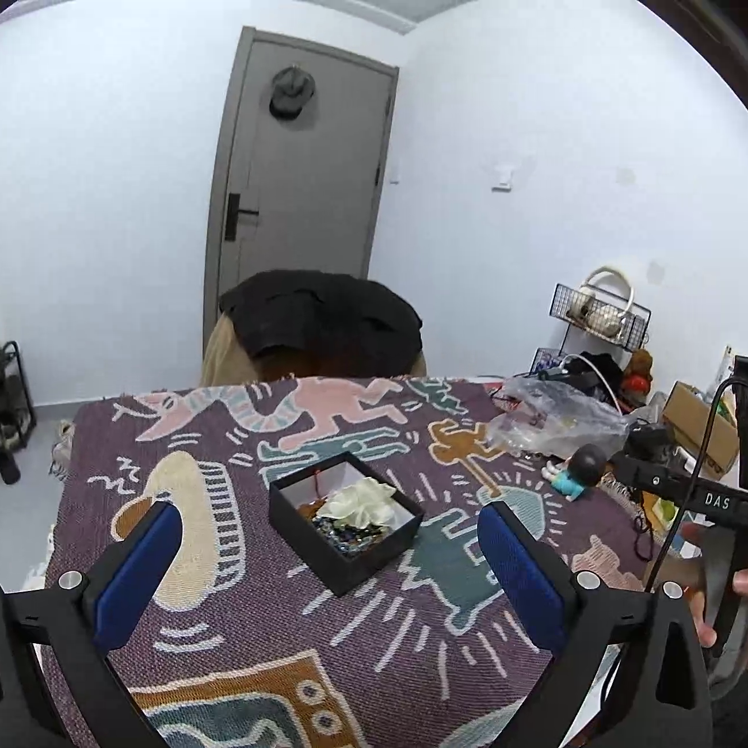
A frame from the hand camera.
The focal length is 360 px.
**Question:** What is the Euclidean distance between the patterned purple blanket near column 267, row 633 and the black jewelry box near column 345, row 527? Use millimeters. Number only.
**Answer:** 122

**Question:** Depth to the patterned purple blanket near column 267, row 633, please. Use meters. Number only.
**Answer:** 0.246

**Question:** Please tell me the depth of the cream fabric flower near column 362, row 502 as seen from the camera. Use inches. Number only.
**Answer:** 12.8

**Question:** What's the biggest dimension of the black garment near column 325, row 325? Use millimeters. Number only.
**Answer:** 481

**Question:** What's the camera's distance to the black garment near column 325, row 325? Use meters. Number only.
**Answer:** 0.791

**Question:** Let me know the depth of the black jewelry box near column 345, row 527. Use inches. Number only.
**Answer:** 12.3

